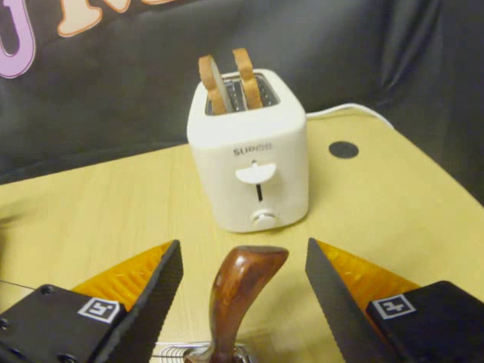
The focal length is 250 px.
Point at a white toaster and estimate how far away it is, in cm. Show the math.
Position in the image: (247, 141)
Edge pixels: (194, 159), (306, 142)
Apparent size = √((306 - 194)² + (159 - 142)²) = 113 px
Physical size ≈ 11.2 cm
Depth = focal length × physical size / apparent size = 250 × 11.2 / 113 = 24.8 cm
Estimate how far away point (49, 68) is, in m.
0.46
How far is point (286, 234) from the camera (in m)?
0.30
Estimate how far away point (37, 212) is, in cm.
38.4
